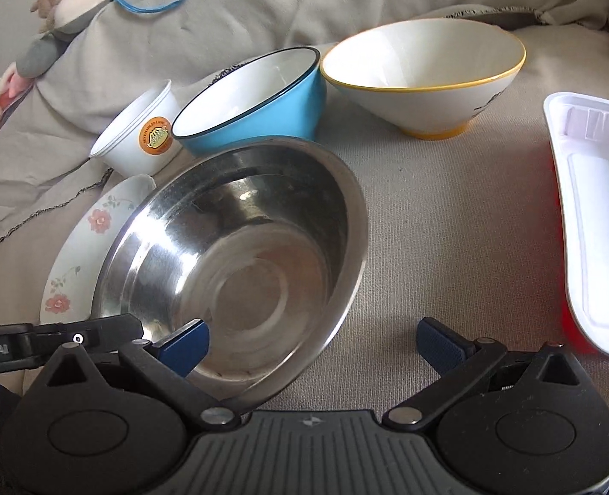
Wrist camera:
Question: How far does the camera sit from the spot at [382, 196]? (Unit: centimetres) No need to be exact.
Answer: approximately 20 centimetres

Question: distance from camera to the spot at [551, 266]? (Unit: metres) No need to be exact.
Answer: approximately 0.13 metres

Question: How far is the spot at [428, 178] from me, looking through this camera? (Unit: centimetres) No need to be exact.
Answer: approximately 19 centimetres

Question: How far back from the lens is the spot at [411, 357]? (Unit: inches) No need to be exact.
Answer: approximately 5 inches

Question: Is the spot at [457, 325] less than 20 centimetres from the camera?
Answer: yes

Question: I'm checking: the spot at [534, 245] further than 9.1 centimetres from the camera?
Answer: yes

